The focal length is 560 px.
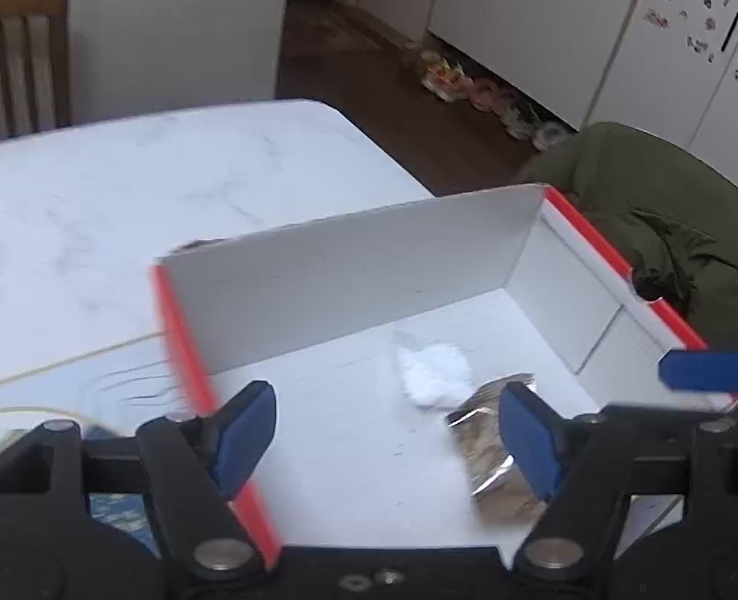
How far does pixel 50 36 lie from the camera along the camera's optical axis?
839 millimetres

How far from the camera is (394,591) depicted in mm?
57

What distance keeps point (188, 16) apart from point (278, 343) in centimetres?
105.8

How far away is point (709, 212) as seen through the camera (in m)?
0.641

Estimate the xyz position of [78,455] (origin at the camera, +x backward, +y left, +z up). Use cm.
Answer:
(-8.3, 4.9, -2.7)

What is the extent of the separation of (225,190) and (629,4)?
1.773 meters

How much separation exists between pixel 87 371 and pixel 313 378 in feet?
0.499

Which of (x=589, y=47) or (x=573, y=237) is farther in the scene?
(x=589, y=47)

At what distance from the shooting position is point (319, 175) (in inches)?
20.73

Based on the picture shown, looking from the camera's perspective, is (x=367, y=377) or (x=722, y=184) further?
(x=722, y=184)

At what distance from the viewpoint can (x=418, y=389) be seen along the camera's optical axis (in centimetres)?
36.1

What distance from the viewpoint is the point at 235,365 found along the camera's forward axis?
359mm

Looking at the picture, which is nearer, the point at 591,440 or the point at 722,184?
the point at 591,440

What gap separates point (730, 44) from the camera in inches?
53.26

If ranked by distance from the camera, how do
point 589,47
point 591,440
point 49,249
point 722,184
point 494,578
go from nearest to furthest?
point 494,578, point 591,440, point 49,249, point 722,184, point 589,47

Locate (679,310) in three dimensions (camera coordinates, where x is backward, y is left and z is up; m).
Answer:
(-0.695, -0.429, -0.020)

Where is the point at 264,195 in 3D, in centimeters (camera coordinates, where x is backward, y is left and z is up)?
(-49.2, 9.4, 9.3)

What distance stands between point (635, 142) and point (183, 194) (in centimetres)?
59.6

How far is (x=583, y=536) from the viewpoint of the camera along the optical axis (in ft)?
0.210

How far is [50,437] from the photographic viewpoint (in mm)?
87

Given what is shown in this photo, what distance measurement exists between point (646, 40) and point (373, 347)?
178.4cm

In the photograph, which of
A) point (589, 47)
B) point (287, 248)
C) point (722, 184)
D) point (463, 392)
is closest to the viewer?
point (287, 248)

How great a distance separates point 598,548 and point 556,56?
7.318 ft
